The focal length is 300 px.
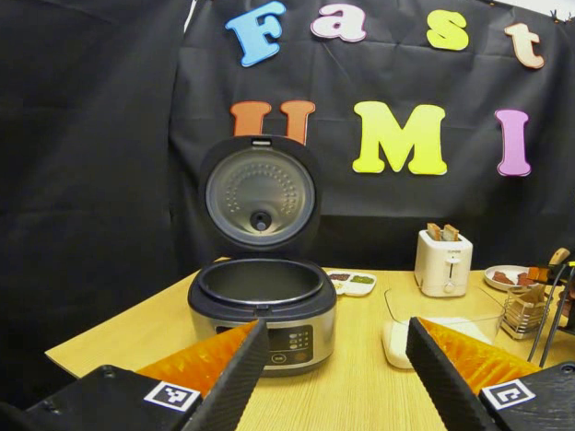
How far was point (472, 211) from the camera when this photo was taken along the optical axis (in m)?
0.922

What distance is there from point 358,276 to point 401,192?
389mm

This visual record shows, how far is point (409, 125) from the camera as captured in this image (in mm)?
947

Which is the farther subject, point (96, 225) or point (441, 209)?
point (441, 209)

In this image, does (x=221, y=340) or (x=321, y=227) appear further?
(x=321, y=227)

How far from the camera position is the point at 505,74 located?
802 millimetres

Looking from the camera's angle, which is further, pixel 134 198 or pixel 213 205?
pixel 134 198

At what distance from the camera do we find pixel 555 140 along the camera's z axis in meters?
0.776

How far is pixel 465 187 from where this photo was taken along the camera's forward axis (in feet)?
3.008

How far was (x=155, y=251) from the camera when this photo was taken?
1.051 m

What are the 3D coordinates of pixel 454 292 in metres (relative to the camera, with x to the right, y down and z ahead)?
(0.410, 0.231, 0.630)

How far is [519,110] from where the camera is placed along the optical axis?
0.806 meters

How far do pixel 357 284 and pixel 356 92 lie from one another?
761mm

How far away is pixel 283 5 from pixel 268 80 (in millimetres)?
431

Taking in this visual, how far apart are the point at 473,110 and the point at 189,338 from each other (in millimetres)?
1199

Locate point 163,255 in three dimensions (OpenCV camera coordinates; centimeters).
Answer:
(-49.5, 18.2, 108.2)

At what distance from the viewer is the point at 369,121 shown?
97.5cm
